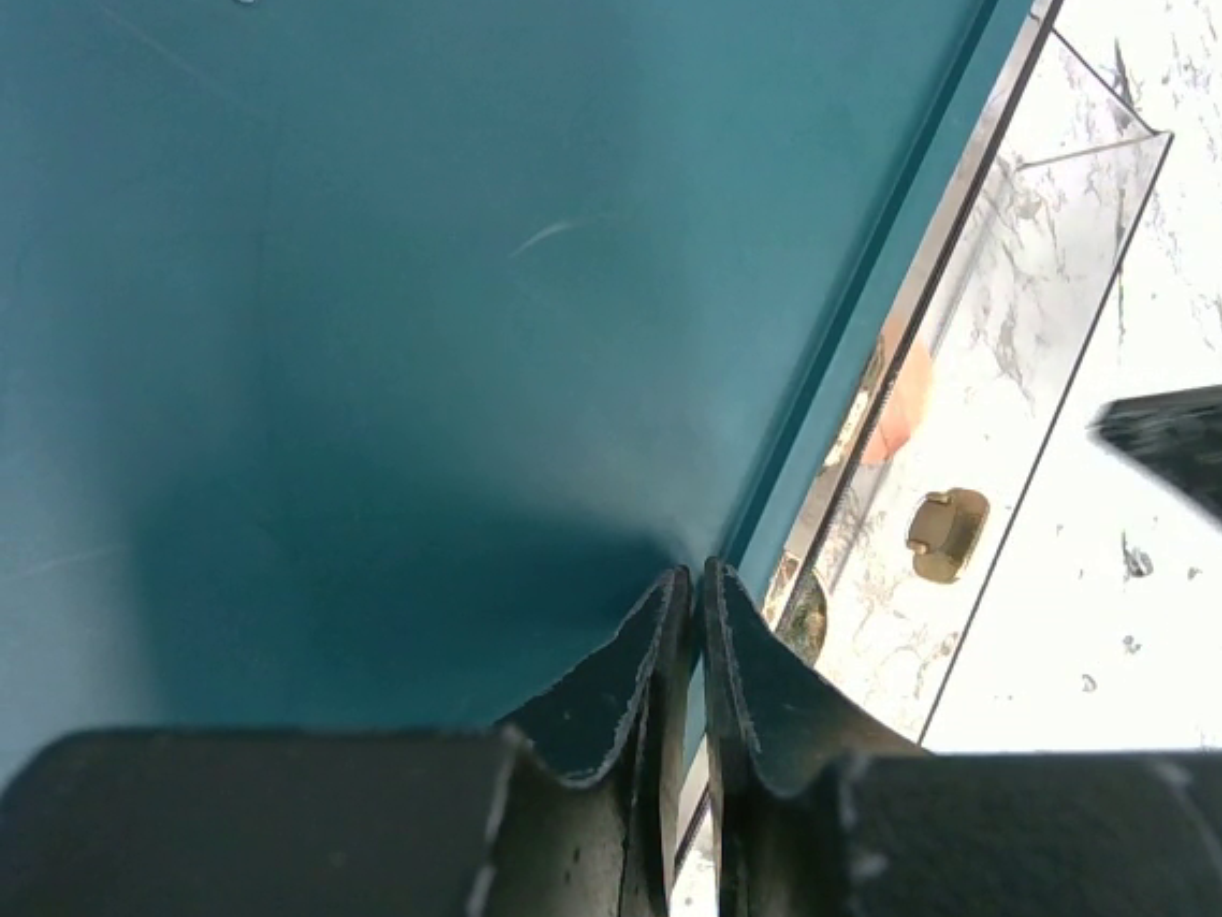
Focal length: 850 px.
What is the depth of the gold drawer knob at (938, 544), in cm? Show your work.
Physical size ≈ 3.9 cm
Opposite edges: (924, 579), (963, 488)
Apparent size = √((963 − 924)² + (579 − 488)²) = 99 px
Distance from the camera = focal length × physical size / apparent size = 850 × 3.9 / 99 = 33.5 cm
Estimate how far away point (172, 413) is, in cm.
11.2
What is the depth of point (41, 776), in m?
0.03
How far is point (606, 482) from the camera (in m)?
0.14
